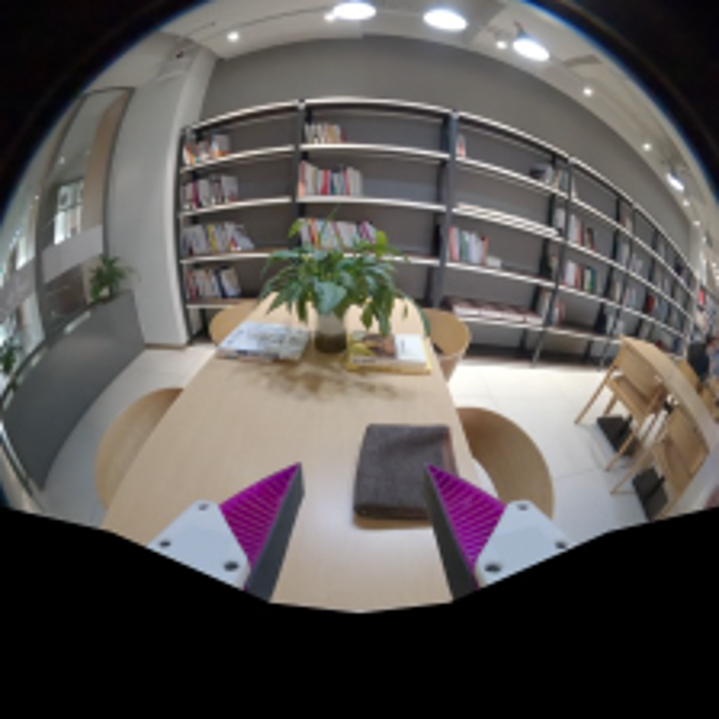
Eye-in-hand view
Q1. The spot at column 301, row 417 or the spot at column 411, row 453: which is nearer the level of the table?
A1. The spot at column 301, row 417

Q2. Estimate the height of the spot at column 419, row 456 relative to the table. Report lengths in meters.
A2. About 0.041 metres

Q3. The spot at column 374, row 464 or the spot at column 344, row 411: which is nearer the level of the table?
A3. The spot at column 344, row 411

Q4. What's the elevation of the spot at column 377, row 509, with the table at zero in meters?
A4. About 0.031 metres

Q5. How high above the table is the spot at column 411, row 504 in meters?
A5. About 0.045 metres

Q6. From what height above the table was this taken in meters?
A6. About 0.411 metres

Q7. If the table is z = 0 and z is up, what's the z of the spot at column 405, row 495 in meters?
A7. About 0.045 metres

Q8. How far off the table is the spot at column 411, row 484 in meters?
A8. About 0.043 metres

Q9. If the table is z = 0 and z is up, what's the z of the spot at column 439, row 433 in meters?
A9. About 0.053 metres

